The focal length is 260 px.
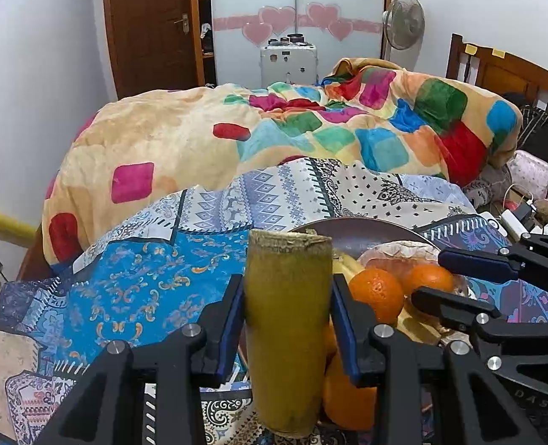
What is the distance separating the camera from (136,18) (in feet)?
5.143

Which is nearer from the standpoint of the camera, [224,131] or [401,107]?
[224,131]

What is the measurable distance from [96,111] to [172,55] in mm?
856

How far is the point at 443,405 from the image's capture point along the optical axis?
0.164 ft

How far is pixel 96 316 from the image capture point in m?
0.199

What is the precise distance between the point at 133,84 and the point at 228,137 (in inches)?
89.58

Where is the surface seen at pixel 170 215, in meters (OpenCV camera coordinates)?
(-0.160, -0.009, 0.377)

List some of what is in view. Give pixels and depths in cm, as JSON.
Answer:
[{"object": "upright cut stalk", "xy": [287, 324], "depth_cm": 9.8}]

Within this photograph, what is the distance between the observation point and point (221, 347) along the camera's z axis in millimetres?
75

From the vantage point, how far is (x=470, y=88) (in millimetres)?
458

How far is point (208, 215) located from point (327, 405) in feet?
1.108

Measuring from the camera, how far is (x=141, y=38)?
1.715 meters

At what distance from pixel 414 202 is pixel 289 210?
0.583ft

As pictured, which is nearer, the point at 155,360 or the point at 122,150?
the point at 155,360

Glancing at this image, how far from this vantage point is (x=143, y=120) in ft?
1.787

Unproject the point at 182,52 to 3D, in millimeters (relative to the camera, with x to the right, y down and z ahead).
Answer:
(-869, -1549, 1910)

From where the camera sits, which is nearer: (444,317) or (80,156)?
(444,317)

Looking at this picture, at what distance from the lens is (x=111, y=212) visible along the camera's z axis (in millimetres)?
415
